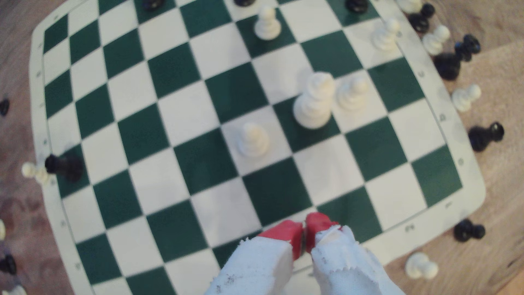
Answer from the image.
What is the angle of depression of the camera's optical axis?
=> 81 degrees.
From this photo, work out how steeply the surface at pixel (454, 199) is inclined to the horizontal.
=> 1 degree.
